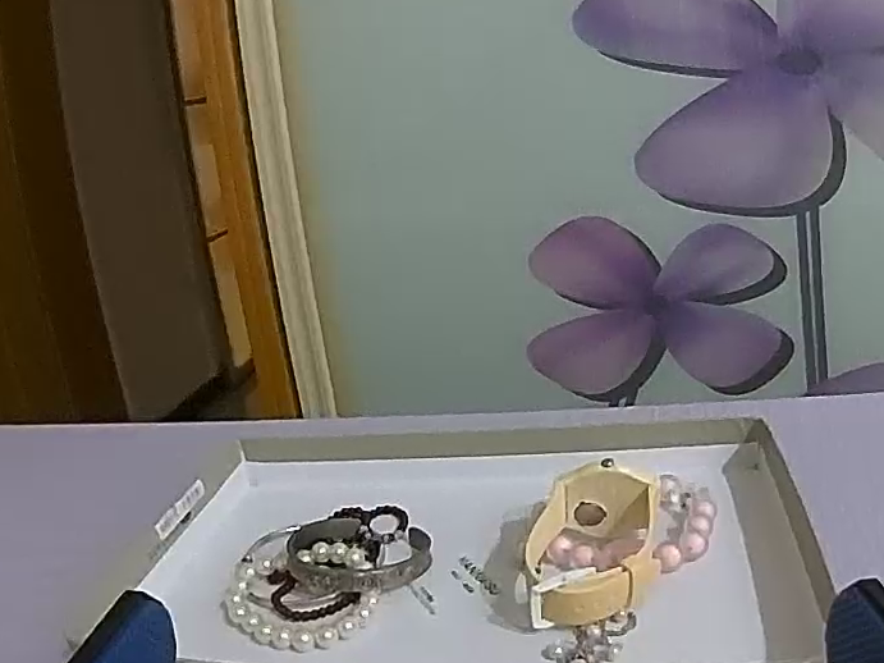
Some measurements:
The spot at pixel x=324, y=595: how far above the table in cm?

Approx. 0.0 cm

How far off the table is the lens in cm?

Approx. 20.6 cm

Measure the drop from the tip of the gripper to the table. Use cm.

Approx. 12.6 cm

